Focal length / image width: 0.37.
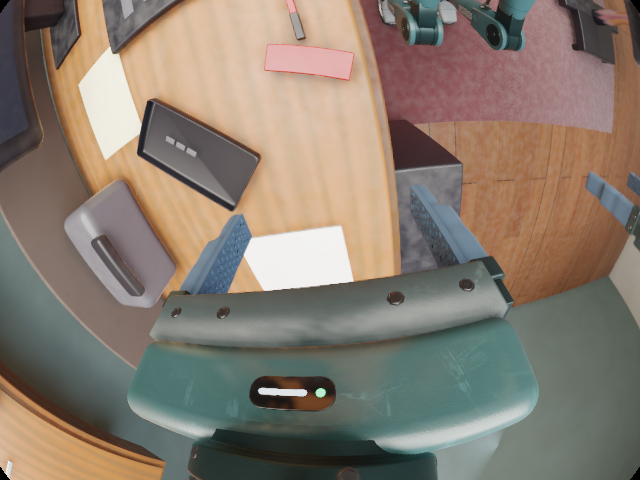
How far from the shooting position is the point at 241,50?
0.289 m

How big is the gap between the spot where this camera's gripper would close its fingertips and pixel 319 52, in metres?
0.273

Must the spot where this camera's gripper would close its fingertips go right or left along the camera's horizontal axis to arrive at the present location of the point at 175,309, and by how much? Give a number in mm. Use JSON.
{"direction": "left", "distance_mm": 54}

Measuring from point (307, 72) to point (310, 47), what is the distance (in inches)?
1.58

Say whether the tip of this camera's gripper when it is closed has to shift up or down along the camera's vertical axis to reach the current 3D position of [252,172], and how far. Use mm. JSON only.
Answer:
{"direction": "up", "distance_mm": 105}

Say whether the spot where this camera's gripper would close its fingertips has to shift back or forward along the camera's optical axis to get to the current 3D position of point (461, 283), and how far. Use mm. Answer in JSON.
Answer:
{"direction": "back", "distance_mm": 96}

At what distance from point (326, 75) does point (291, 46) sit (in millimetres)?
70

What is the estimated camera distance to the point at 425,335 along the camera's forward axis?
0.157 ft

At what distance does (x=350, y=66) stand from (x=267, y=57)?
124 mm

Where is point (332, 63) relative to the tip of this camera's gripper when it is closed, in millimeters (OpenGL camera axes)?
(14, 234, -121)

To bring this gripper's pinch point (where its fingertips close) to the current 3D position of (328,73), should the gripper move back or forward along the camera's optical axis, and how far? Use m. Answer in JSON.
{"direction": "forward", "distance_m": 0.131}

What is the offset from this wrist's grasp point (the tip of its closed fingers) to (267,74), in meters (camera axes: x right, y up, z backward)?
(-0.090, 0.254, -0.165)

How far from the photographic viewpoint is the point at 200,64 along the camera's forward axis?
0.992ft

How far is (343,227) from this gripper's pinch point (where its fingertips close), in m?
0.339

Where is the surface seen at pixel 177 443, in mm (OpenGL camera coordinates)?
(-1137, -1623, -1134)

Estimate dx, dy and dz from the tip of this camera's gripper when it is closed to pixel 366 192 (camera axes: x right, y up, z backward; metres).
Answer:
(0.084, 0.071, -0.282)

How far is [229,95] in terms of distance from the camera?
1.118 feet

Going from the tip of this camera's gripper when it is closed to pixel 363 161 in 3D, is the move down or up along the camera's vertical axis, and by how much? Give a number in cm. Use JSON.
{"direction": "up", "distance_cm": 12.0}

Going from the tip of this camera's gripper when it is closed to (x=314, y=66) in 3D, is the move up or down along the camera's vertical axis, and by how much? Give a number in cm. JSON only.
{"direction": "up", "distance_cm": 23.2}

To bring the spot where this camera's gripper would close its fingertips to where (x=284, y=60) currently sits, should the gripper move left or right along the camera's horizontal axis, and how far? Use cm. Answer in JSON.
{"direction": "left", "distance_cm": 5.6}
